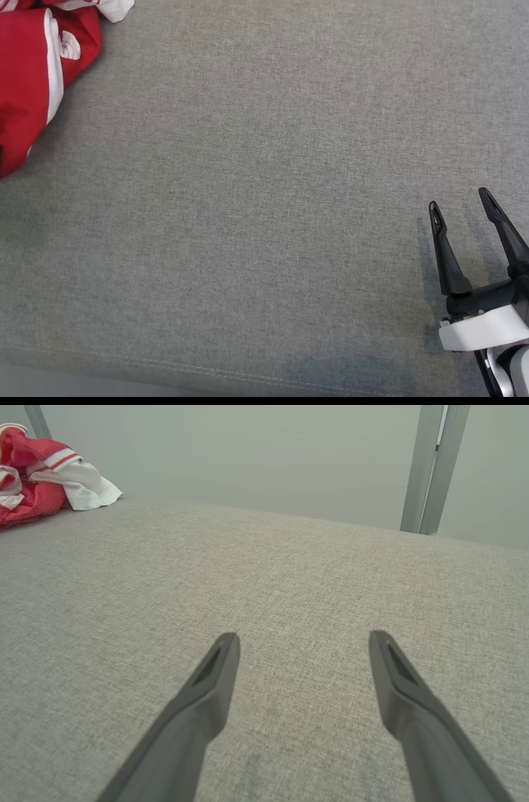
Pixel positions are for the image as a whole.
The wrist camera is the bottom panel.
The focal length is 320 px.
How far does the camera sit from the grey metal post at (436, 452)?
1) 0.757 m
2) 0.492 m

2)

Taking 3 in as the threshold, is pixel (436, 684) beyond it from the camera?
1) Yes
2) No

1)

